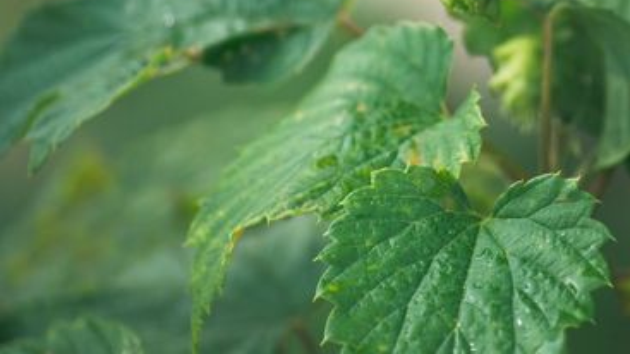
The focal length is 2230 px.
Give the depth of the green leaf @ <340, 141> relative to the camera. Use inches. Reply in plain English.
From the viewpoint of this photo, the green leaf @ <340, 141> is 16.9 in away.
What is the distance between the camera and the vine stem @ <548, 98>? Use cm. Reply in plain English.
Along the camera's viewing axis, the vine stem @ <548, 98> is 45.4 cm out.
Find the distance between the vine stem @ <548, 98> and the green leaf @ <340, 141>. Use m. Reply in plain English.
Between the vine stem @ <548, 98> and the green leaf @ <340, 141>, the distance is 0.049 m.
